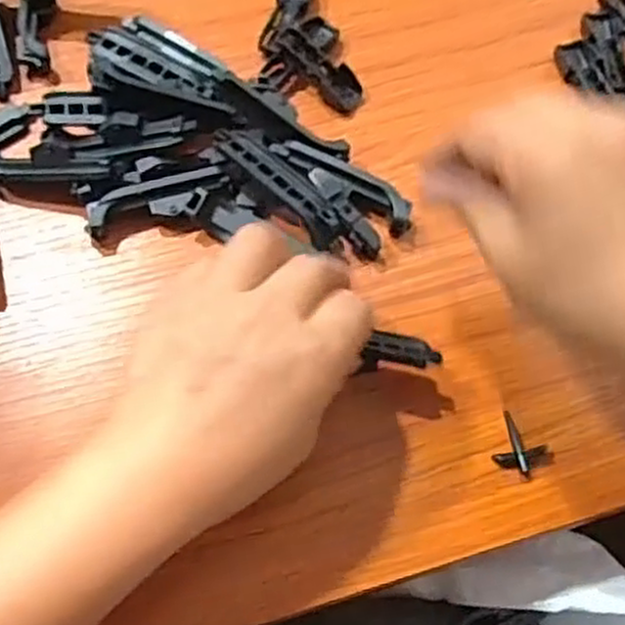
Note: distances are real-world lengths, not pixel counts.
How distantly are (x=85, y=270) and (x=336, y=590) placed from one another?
18.7 cm

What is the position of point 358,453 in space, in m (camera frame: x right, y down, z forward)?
(0.020, 0.063, 0.336)

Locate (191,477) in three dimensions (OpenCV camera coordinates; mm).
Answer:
(-41, 56, 251)

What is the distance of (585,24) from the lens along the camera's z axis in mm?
440

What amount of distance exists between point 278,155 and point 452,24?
0.451 ft

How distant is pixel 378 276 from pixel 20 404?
0.176m

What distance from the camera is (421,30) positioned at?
43.6 centimetres

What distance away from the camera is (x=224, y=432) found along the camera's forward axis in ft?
0.825

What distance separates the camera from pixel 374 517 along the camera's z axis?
1.064 feet

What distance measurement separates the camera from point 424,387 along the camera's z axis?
0.349 m

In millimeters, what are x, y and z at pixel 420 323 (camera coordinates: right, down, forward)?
(49, 6, 362)

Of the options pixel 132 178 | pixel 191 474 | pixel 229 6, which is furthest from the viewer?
pixel 229 6

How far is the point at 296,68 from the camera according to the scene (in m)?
0.406

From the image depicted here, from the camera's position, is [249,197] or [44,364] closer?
[44,364]

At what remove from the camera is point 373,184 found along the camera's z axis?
1.229 ft

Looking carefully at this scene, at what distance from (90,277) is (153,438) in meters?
0.135

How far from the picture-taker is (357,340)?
0.283 m

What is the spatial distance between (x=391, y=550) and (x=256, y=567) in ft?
0.190

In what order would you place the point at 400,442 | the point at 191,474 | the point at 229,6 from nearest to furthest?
the point at 191,474, the point at 400,442, the point at 229,6

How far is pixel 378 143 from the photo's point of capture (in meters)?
0.403

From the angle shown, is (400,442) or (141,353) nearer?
(141,353)

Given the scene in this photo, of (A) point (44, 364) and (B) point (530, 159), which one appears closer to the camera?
(B) point (530, 159)
